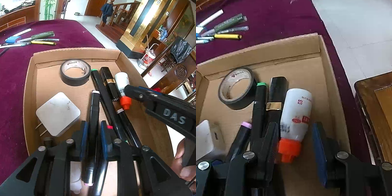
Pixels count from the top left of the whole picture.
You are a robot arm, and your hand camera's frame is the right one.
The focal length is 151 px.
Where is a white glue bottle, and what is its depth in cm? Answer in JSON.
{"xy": [296, 109], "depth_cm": 13.7}
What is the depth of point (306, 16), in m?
0.278
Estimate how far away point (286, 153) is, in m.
0.127
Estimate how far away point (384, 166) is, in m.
0.062
